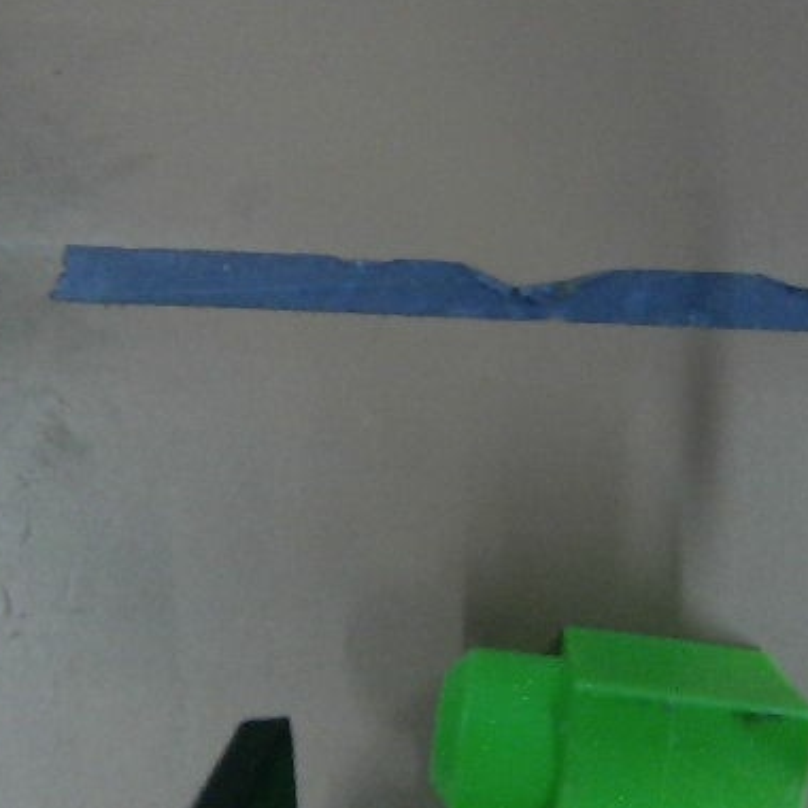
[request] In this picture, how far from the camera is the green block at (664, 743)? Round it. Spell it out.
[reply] Fifteen centimetres.
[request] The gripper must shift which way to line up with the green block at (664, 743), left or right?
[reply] Right.
